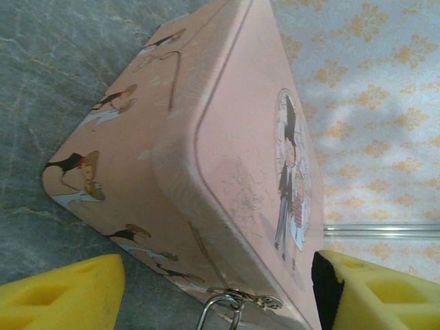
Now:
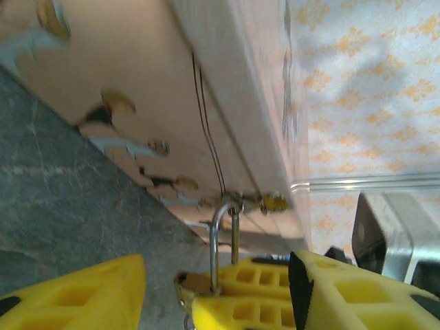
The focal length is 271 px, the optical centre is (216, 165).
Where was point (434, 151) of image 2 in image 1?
out of view
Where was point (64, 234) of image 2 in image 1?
hidden
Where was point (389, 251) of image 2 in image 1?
hidden
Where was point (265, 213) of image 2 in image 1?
moved
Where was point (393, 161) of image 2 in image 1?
[430, 210]
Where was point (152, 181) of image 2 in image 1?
moved
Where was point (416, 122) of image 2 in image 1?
out of view
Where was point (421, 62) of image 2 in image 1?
out of view
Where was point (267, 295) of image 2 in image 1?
out of view
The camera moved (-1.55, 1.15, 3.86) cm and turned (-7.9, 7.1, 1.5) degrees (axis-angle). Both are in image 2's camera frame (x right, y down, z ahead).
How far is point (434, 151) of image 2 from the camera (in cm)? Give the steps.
Same point in image 1: out of view, so can't triangulate
Estimated depth ≈ 68.2 cm
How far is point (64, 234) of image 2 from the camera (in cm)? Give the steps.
Same point in image 1: hidden, so can't triangulate
Estimated depth ≈ 11.2 cm
